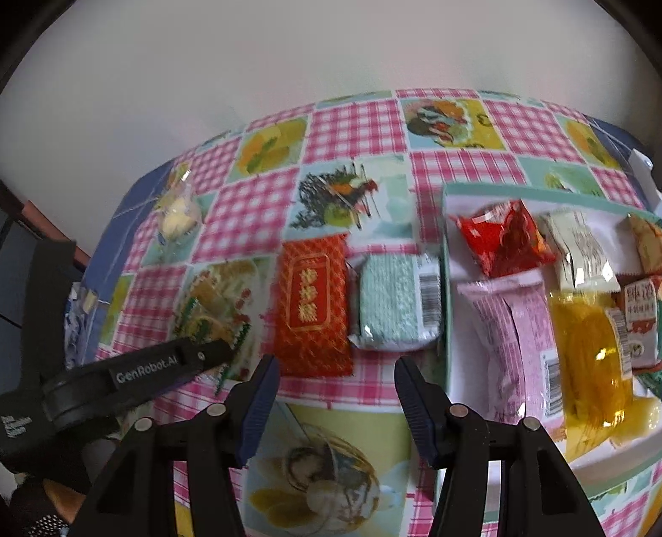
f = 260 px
Camera distance of the surface at (419, 284)?

15.1 cm.

whats closer to the camera the surface at (427, 502) or the surface at (169, 234)

The surface at (427, 502).

whether the surface at (488, 489) is farther from the viewer than the surface at (425, 119)
(Y/N)

N.

Tell which is farther away: the surface at (386, 160) or the surface at (503, 238).

The surface at (386, 160).

how far between the surface at (386, 160) and the surface at (427, 502)

30.1 cm.

